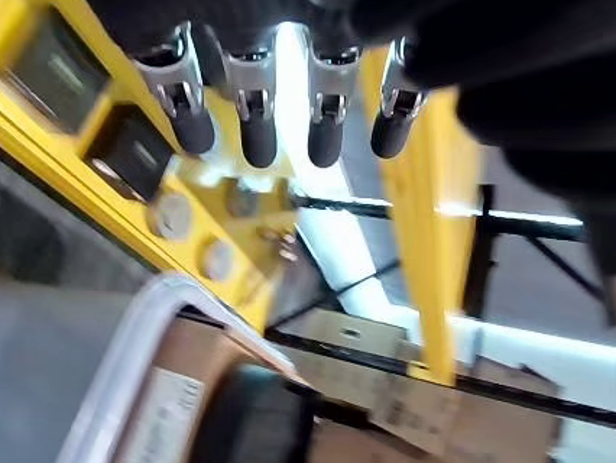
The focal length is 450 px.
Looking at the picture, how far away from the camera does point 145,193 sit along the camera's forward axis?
24.79 inches

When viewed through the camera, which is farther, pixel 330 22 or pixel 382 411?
pixel 382 411

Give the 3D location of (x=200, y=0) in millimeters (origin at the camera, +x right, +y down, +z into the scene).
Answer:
(-17, -35, 73)

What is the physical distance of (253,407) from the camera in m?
0.409

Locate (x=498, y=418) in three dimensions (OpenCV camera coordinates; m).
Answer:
(0.629, 0.622, 1.476)

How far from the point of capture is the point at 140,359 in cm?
35.7

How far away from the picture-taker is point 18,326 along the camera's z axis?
42.1 centimetres

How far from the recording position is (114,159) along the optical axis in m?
0.578

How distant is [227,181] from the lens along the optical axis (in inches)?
34.31

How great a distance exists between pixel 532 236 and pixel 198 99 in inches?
43.71

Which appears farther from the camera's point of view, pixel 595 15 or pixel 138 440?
pixel 138 440

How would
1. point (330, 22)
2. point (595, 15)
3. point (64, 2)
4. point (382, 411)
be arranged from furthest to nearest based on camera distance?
point (382, 411) > point (64, 2) > point (330, 22) > point (595, 15)

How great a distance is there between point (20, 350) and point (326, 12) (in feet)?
1.458

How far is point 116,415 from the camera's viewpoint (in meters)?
0.339

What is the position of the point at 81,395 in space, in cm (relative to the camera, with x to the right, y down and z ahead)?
(-19.1, 13.9, 36.4)

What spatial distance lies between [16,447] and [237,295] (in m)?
0.591

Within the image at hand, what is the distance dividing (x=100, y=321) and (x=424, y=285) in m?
0.321

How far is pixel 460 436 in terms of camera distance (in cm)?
147.5

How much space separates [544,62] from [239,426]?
1.252 feet

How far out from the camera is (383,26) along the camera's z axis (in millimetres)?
81

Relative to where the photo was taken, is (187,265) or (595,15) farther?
(187,265)

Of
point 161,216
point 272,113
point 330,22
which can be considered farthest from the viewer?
point 161,216

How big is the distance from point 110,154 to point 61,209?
30.8cm
